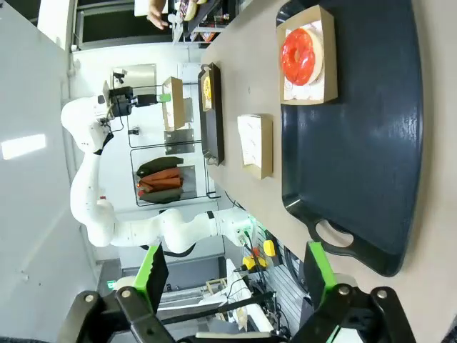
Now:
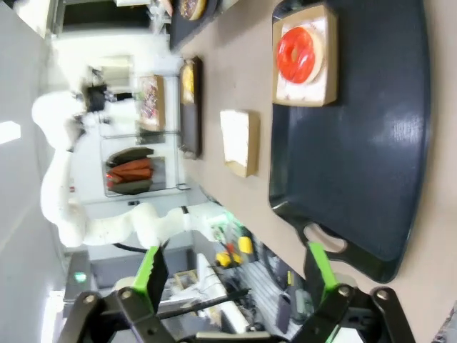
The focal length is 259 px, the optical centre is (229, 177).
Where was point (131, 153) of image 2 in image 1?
[160, 163]
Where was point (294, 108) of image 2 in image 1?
[300, 107]
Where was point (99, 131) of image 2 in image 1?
[129, 142]
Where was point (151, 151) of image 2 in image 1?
[181, 161]
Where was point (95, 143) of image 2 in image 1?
[125, 154]
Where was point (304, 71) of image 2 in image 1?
[306, 71]
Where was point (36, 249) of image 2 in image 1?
[66, 256]
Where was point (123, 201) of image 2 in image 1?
[155, 209]
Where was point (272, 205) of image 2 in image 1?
[285, 204]
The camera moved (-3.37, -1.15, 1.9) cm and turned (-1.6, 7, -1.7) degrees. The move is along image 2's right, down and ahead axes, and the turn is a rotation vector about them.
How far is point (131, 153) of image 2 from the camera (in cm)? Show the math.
In image 1: (160, 163)
Lens distortion: too large to triangulate
Estimated depth: about 385.6 cm
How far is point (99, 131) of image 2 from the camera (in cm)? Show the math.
In image 1: (129, 142)
Lens distortion: too large to triangulate
Estimated depth: about 370.6 cm
